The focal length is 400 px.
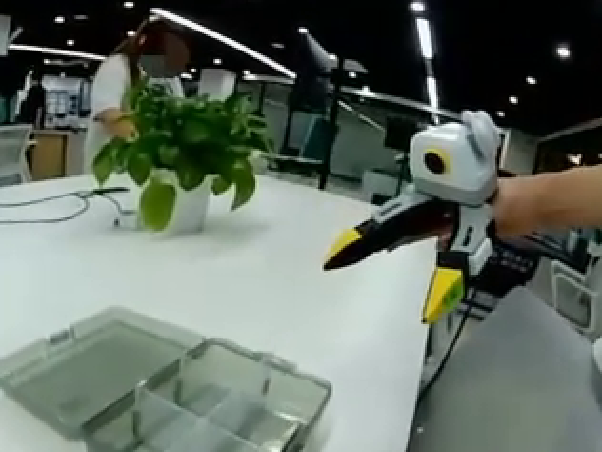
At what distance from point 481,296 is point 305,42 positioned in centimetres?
212.1

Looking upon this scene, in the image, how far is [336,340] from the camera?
481mm

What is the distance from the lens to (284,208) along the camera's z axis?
128.3 centimetres

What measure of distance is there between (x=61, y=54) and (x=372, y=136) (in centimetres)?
460.3

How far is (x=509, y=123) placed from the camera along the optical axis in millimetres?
5504

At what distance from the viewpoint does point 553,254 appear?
2483mm

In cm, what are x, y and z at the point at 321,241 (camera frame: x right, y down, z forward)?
(4.8, 3.5, 95.6)

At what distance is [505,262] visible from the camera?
105.86 inches

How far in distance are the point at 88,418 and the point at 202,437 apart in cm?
8.0

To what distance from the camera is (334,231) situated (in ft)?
3.660

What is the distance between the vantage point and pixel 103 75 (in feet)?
4.381

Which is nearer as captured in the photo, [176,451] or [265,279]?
[176,451]

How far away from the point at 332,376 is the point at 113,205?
29.61 inches

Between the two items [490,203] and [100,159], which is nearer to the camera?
[490,203]

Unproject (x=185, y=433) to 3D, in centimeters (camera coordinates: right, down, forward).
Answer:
(-7.6, 13.9, 23.5)

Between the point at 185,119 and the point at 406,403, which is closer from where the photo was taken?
the point at 406,403

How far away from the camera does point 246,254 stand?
738 mm

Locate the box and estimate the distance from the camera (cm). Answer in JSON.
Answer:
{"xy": [170, 416], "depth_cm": 23.2}
